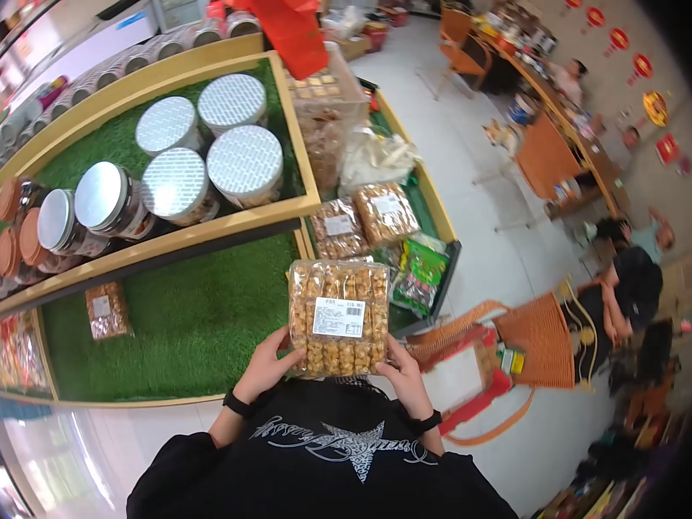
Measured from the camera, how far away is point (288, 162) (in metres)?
0.377

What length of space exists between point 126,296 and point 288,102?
77.2 cm

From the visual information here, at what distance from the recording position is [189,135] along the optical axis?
0.295 m

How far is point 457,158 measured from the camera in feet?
6.508

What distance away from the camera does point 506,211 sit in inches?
72.29

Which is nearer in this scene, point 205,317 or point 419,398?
point 419,398

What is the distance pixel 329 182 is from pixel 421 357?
29.77 inches

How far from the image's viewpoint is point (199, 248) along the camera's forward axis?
38.0 cm

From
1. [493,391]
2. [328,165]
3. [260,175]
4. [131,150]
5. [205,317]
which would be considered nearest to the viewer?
[260,175]

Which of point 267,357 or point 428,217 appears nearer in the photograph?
point 267,357

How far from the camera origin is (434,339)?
0.890m

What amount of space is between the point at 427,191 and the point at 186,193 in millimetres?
871

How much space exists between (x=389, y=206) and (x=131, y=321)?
93.5 cm

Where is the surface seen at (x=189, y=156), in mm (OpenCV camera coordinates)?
(-200, -134, 281)

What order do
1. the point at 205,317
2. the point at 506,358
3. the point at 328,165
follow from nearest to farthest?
the point at 205,317 < the point at 328,165 < the point at 506,358

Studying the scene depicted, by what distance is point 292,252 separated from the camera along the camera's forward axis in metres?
0.762

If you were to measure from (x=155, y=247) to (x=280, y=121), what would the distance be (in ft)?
0.914

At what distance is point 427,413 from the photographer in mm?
366

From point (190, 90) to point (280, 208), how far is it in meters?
0.313

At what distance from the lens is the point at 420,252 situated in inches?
33.21

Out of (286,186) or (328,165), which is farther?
(328,165)

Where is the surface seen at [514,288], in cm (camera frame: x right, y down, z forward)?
(125.7, 22.1, 167.2)

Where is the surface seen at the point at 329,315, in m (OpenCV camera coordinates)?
(-0.025, 0.090, 0.422)
